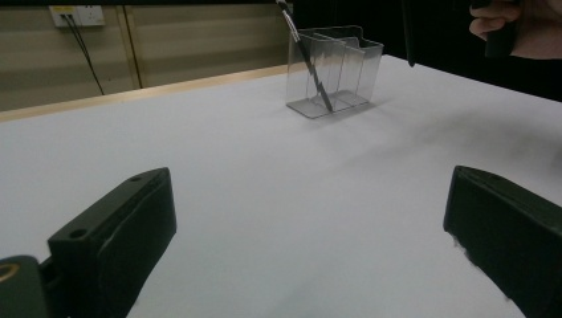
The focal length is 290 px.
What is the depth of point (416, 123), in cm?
39.0
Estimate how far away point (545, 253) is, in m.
0.062
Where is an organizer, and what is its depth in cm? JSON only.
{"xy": [346, 56], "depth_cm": 35.7}
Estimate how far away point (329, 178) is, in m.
0.277
